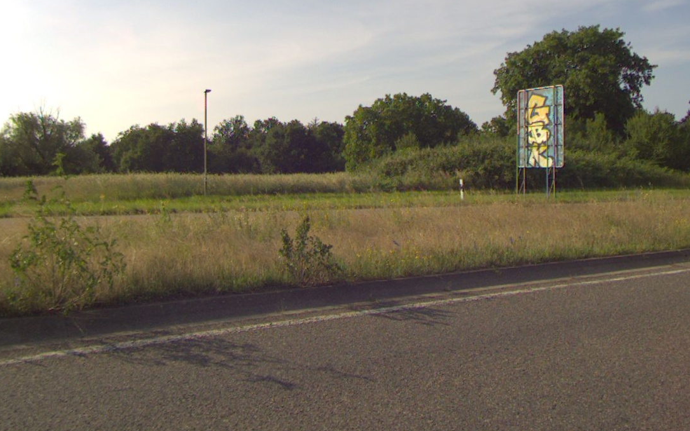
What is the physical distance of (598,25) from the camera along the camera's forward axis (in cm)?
6658

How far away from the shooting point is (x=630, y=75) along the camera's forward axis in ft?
230

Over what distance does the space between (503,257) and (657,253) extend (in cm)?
308

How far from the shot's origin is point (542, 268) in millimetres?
8283

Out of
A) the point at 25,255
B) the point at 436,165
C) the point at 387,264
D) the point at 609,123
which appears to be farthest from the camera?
the point at 609,123

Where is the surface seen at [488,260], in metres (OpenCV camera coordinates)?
(1.75, 0.52, 7.97)

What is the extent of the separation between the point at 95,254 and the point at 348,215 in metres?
4.33

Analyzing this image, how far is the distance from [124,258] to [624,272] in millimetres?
6076

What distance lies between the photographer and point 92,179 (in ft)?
91.9

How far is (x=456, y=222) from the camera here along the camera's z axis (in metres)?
9.42

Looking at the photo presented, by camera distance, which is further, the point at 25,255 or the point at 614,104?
the point at 614,104

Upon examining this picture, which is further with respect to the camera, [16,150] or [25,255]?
[16,150]

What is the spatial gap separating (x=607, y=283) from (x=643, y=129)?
2101 inches

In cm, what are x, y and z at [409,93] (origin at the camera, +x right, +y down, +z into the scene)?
(816, -1491, 7907)

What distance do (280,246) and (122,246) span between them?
5.29ft

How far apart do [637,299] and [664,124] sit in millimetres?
54586

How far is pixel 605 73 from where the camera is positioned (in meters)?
62.9

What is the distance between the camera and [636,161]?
47.9 m

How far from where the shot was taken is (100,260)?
5905 mm

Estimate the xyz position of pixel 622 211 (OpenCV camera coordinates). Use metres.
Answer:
(4.91, -0.10, 11.58)

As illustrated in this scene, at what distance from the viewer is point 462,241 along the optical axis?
8.57 m

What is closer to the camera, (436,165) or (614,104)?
(436,165)

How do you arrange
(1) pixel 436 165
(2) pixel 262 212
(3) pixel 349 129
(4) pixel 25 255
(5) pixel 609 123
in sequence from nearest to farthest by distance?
(4) pixel 25 255 < (2) pixel 262 212 < (1) pixel 436 165 < (5) pixel 609 123 < (3) pixel 349 129
